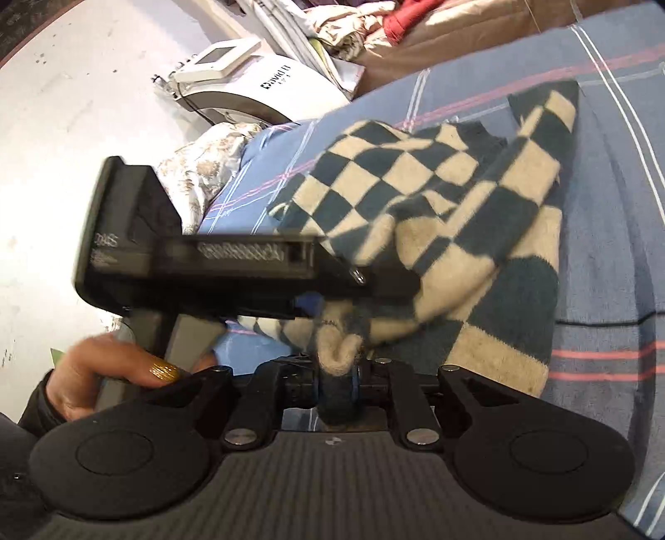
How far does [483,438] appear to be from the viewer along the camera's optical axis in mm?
52

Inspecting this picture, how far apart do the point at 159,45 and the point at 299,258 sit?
157.2cm

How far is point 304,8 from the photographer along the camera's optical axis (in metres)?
1.61

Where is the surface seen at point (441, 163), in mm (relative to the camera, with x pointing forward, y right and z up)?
(291, 107, 108)

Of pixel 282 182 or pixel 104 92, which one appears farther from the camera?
pixel 104 92

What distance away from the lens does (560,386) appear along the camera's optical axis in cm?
13.8

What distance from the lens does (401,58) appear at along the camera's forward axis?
3.259 feet

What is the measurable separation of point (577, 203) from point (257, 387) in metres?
0.24

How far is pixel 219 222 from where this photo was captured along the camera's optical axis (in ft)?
2.53

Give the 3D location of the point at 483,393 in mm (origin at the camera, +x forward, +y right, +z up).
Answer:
(75, 41, -35)

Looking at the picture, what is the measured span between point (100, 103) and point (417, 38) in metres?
1.26

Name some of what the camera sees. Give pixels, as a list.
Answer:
- fingernail [165, 371]

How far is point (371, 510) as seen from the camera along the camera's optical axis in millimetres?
37

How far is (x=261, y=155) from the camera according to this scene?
833 mm

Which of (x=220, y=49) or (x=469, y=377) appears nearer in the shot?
(x=469, y=377)

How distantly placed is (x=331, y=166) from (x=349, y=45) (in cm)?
102.9

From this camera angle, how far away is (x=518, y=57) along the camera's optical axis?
0.32 meters

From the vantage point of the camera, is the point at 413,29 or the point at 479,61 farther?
the point at 413,29
